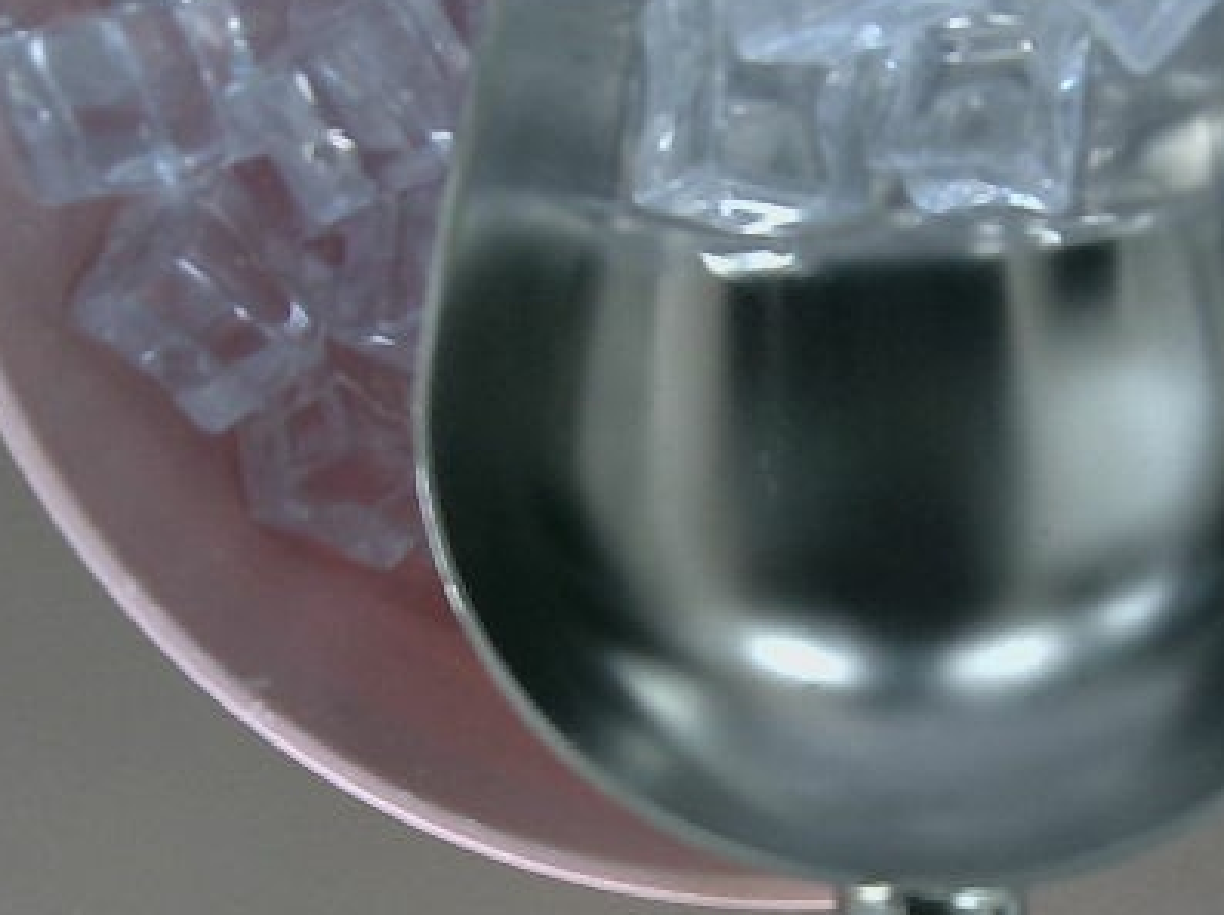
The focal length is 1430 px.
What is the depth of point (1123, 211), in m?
0.148
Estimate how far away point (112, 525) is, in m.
0.167
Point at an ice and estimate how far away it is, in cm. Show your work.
Location: (112, 93)
Edge pixels: (11, 124), (240, 74)
Size in pixels = √((240 - 11)² + (124 - 74)²) = 234 px
True size ≈ 2.9 cm
Depth = focal length · true size / size in pixels = 1430 · 2.9 / 234 = 17.7 cm
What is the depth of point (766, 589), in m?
0.144
